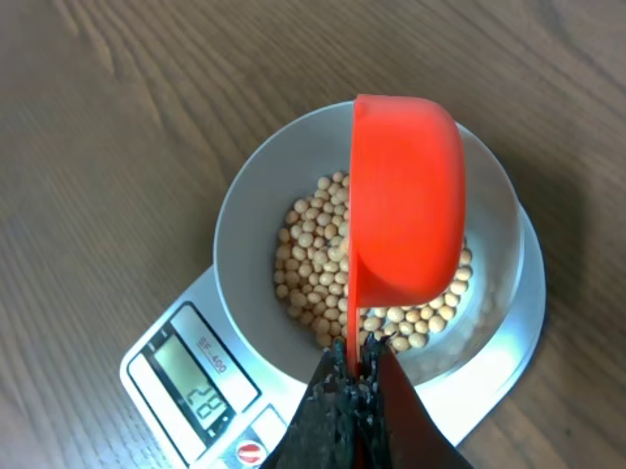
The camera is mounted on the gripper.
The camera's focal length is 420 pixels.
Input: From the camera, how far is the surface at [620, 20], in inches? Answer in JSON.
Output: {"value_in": 9.7}
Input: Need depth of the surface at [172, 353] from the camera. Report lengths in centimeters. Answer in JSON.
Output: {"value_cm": 23.6}
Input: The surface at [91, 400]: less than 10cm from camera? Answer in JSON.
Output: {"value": false}
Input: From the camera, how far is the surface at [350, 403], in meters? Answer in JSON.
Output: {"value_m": 0.073}
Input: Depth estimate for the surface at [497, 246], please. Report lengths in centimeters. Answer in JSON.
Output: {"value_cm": 16.0}
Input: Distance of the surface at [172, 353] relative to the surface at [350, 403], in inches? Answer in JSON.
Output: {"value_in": 7.3}
